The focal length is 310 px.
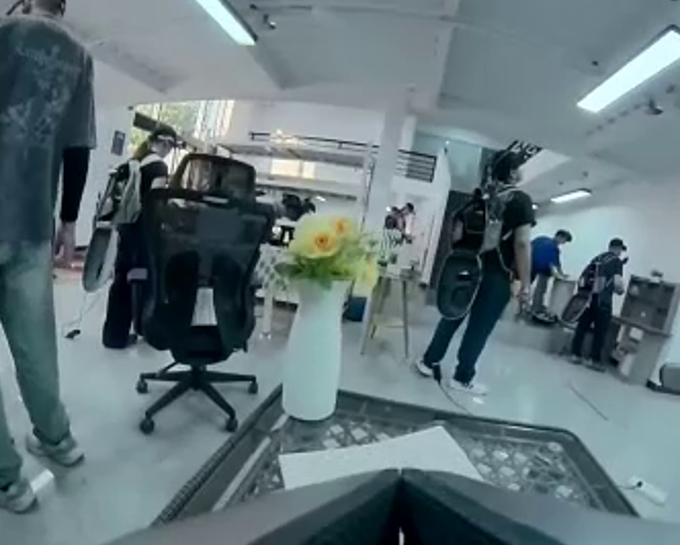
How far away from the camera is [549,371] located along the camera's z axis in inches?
104.60

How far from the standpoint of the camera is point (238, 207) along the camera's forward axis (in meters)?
1.219

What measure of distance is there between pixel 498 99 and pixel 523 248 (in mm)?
2320

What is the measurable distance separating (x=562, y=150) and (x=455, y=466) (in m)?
4.164

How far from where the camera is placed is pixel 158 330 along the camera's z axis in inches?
48.65

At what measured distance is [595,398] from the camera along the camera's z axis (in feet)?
6.706

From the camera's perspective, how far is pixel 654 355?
2.330m

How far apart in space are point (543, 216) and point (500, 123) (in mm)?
3248

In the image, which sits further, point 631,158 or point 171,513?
point 631,158

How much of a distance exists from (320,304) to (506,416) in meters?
1.932

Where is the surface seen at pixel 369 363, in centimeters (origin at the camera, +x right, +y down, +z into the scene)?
(23.0, 73.8, 241.2)

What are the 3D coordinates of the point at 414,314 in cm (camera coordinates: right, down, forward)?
(100.2, 56.0, 403.5)

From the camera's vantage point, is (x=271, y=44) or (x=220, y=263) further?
(x=271, y=44)

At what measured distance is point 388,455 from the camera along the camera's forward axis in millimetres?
388

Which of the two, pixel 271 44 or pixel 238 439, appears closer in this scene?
pixel 238 439

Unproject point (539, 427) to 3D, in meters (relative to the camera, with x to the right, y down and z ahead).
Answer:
(0.408, 0.316, 0.499)

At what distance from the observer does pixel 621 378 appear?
102.17 inches

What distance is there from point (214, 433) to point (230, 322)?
53.7 cm

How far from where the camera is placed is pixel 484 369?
255.6 cm

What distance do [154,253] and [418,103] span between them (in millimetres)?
3382

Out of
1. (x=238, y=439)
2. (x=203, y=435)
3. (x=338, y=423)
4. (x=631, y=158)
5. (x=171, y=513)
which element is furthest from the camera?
(x=631, y=158)

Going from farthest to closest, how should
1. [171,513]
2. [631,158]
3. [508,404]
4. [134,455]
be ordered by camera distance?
[631,158]
[508,404]
[134,455]
[171,513]

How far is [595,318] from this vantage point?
2.986 m
